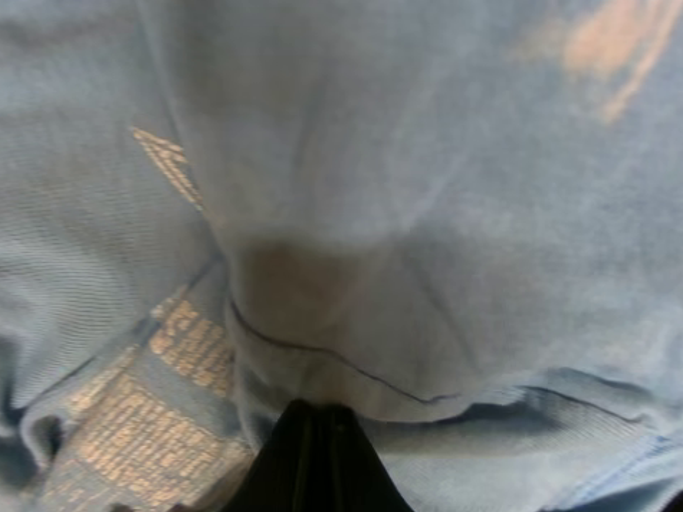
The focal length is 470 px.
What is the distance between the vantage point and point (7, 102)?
2.95 inches

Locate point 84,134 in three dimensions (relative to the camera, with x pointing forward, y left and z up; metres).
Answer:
(0.078, 0.044, 0.021)

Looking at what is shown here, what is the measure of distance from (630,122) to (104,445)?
0.399ft

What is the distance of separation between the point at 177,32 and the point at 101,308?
5.2cm

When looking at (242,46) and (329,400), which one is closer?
(242,46)

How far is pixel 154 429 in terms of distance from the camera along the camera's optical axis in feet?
0.322

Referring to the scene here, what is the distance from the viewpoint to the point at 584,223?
0.088 meters

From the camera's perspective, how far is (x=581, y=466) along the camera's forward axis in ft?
0.359

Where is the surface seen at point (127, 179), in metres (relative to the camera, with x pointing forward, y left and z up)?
(0.081, 0.038, 0.014)

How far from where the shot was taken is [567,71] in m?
0.079

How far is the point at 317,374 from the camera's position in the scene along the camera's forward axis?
9.4cm

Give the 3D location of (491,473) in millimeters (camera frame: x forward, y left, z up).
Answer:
(108, -34, -50)

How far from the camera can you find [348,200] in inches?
3.32

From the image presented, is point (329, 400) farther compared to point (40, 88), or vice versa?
point (329, 400)

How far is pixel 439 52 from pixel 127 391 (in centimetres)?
8.8

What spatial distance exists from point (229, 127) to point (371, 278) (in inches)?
1.49

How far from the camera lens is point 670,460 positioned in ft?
0.368

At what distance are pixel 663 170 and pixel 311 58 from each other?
6.6 cm

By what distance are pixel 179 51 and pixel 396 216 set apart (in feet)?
0.151

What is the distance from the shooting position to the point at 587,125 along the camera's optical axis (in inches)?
3.25
